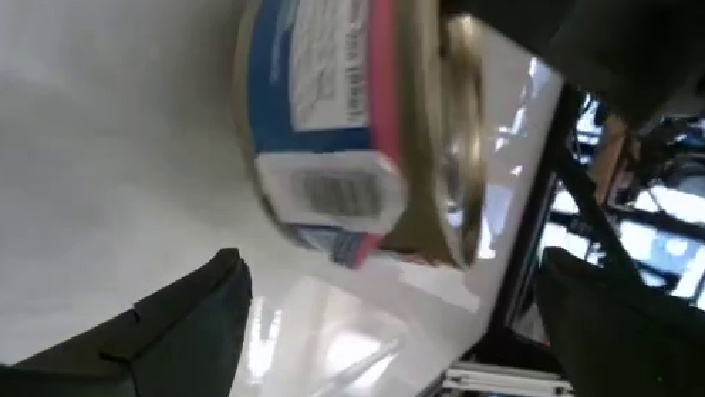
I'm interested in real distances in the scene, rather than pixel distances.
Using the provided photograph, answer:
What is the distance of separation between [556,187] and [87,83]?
487mm

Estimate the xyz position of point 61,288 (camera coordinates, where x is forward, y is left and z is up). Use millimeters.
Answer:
(103, 66, -20)

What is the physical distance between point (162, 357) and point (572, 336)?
75 millimetres

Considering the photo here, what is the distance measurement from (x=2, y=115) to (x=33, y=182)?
0.047 ft

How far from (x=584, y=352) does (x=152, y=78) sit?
10.8 cm

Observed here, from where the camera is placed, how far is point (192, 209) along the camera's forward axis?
0.127 meters

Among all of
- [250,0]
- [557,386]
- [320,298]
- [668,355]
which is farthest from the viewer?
[557,386]

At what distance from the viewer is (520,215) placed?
49.9 centimetres

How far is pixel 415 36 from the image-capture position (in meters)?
0.093

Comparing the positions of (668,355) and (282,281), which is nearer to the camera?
(668,355)

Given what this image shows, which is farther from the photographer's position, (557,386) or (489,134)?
(557,386)

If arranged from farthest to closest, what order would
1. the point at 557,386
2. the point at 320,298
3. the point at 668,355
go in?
the point at 557,386 → the point at 320,298 → the point at 668,355

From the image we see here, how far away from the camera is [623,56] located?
0.453 feet

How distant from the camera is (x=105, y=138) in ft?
0.330

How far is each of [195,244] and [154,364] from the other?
0.233 feet

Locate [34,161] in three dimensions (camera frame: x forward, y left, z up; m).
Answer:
(0.090, 0.063, 0.007)

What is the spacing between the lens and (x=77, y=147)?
9.6 centimetres

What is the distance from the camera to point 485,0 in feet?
0.449

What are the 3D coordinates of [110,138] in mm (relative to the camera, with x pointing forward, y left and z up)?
(101, 54, 13)

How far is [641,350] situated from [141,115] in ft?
0.358

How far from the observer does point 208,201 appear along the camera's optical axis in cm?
13.1

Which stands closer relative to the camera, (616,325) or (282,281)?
(616,325)

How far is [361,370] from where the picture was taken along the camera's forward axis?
263 millimetres
